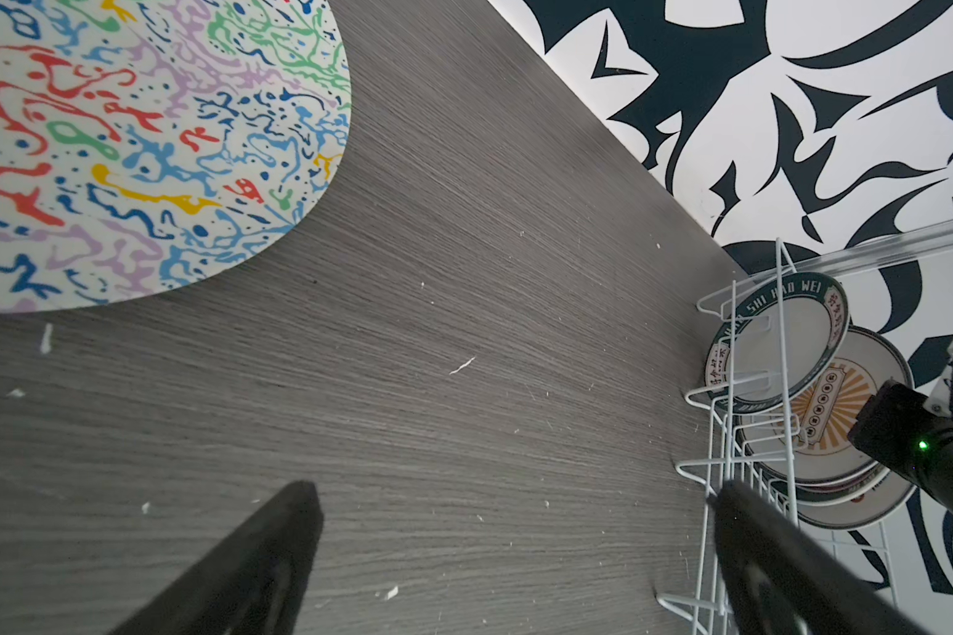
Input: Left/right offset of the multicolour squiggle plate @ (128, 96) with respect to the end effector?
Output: Left: 16.5 cm.
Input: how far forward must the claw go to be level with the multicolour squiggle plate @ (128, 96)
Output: About 13.3 cm.
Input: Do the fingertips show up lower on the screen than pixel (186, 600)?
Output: No.
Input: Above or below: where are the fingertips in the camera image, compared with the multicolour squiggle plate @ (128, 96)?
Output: Below.
